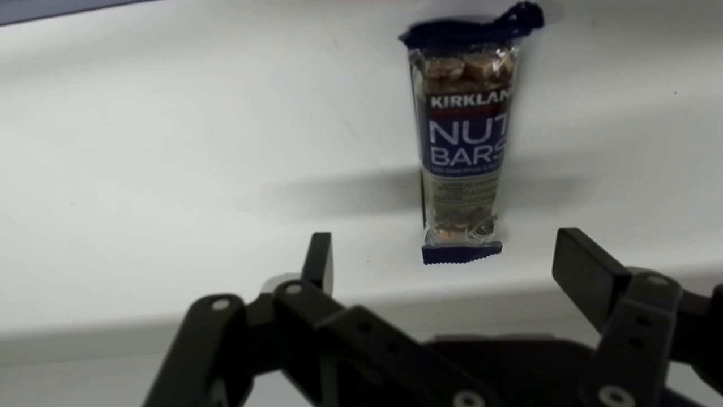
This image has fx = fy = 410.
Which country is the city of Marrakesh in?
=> Marrakesh is in Morocco.
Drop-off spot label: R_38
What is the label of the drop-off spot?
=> R_38
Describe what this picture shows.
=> A wrapped snack bar lies on a white surface, with the black jaws of a gripper reaching toward it from the bottom of the picture.
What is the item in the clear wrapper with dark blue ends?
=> A Kirkland nut bar
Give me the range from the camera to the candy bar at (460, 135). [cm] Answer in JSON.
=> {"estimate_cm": 15.5}
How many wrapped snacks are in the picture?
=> Just one
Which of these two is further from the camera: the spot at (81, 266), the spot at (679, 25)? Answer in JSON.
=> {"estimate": "spot at (81, 266)"}
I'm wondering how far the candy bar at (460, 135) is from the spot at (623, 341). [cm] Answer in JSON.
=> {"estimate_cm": 9.1}
